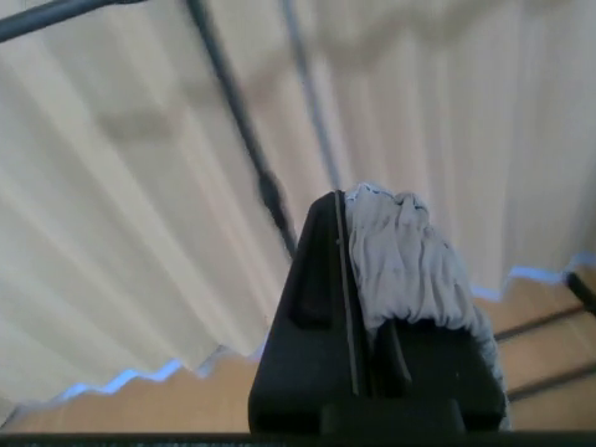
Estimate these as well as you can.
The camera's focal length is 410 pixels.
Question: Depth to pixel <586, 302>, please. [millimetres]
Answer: The camera is 1138 millimetres from pixel <586, 302>.

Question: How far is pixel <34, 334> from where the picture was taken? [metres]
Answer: Somewhere near 1.202 metres.

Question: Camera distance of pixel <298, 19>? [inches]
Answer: 26.5 inches from the camera.

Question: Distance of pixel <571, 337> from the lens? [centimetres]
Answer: Looks like 110.3 centimetres.

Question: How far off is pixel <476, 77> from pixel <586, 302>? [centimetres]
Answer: About 78.1 centimetres, straight-line.

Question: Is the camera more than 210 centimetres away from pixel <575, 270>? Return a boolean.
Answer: false

